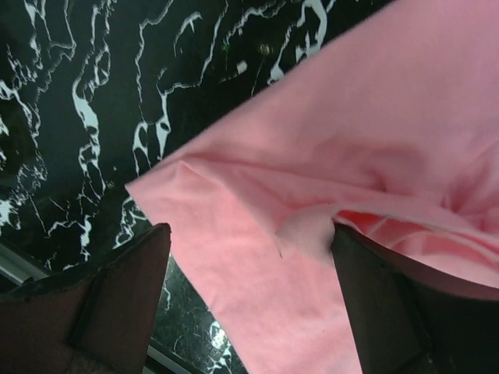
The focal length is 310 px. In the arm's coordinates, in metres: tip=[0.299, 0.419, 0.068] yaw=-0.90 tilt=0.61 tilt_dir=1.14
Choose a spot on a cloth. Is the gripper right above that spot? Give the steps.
Cloth: at (373, 139)
Where the gripper would land: (268, 203)
Gap right in the image ≈ 0.055 m
Gap up in the image ≈ 0.040 m
Image right, in the arm's axes = (cos(yaw), sin(yaw)) = (cos(-0.90), sin(-0.90)) = (0.622, -0.783)
Image up, in the arm's axes = (-sin(yaw), cos(yaw)) = (0.783, 0.622)
Move = gap right × image right + gap up × image up = 0.055 × (0.622, -0.783) + 0.040 × (0.783, 0.622) = (0.066, -0.018) m
Target = tip + move = (0.299, 0.419) + (0.066, -0.018) = (0.365, 0.401) m
Length of the move = √(0.066² + (-0.018)²) = 0.068 m
Lined up (within 0.02 m)? 0.068 ≥ 0.02, so no
